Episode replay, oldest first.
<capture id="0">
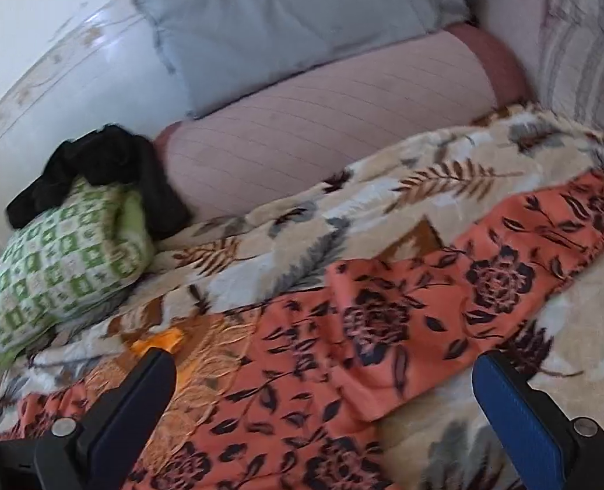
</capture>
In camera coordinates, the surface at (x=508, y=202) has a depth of 36.0 centimetres.
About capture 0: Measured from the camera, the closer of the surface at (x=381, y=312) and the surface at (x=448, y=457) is the surface at (x=448, y=457).
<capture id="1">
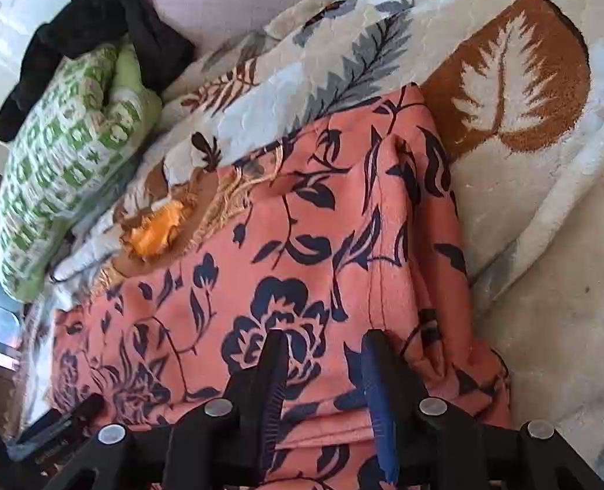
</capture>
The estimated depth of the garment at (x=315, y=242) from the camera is 17.6 centimetres.
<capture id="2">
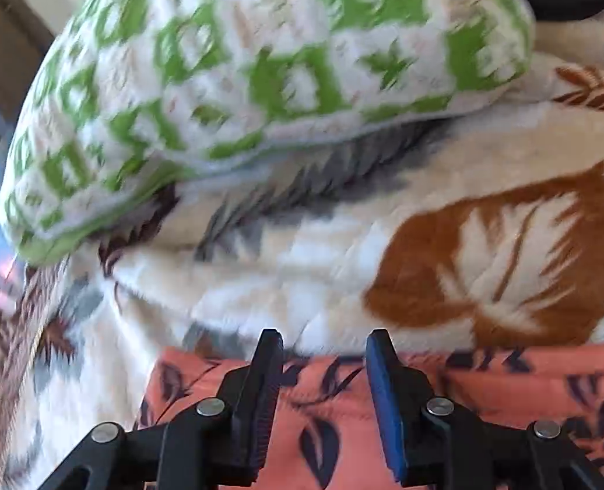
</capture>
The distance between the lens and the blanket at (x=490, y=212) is 14.8 centimetres.
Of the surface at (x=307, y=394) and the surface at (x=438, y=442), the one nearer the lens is the surface at (x=438, y=442).
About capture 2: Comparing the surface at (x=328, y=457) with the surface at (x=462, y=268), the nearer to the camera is the surface at (x=328, y=457).
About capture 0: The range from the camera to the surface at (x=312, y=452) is 24.3 centimetres.
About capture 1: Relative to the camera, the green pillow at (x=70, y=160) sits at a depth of 41.2 centimetres.
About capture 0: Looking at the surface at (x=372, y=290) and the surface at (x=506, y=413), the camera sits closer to the surface at (x=506, y=413).
